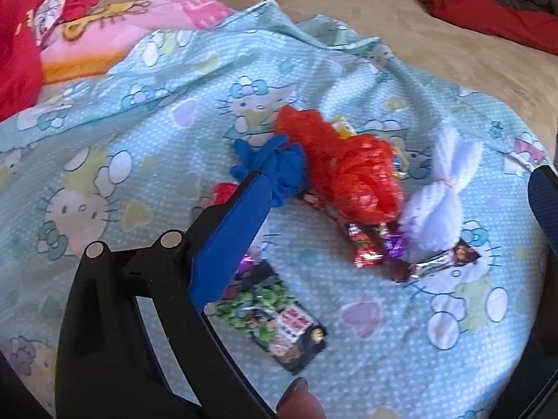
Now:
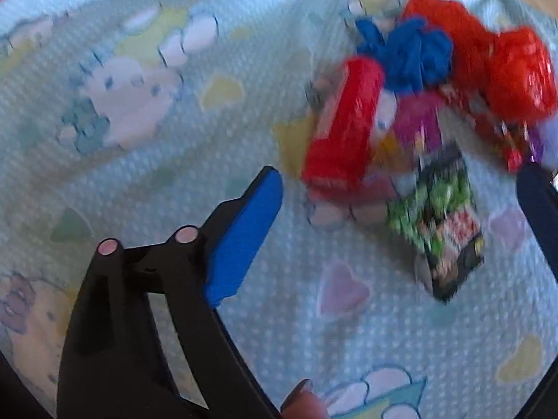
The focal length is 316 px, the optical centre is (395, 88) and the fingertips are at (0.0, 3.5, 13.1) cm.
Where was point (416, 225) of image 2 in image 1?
[244, 320]
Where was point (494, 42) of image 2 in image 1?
[337, 153]
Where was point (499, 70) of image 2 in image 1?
[334, 184]
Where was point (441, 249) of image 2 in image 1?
[271, 337]
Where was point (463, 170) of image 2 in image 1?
[281, 282]
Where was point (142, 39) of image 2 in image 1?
[81, 175]
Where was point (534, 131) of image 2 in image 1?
[391, 228]
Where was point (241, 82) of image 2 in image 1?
[148, 207]
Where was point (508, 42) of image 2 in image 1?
[346, 153]
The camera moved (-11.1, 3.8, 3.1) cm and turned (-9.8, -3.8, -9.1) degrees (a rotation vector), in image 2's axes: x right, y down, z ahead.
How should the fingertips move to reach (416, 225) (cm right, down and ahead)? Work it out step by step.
In image 1: (244, 320)
Lens distortion: too large to triangulate
Depth by eye ≈ 13.3 cm
Right of the camera ≈ 0.9 cm
Down from the camera ≈ 6.2 cm
Offset = (right, down, depth) − fingertips = (0.9, 6.2, 13.3) − (0.0, 3.5, 13.1) = (0.9, 2.7, 0.2) cm
Is that point where the fingertips would close? no
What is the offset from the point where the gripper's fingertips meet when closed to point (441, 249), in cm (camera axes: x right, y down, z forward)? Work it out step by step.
In image 1: (271, 337)
Lens distortion: too large to triangulate
Depth by eye ≈ 13.9 cm
Right of the camera ≈ 2.2 cm
Down from the camera ≈ 7.9 cm
Offset = (right, down, depth) − fingertips = (2.2, 7.9, 13.9) − (0.0, 3.5, 13.1) = (2.2, 4.4, 0.8) cm
Is that point where the fingertips would close? no
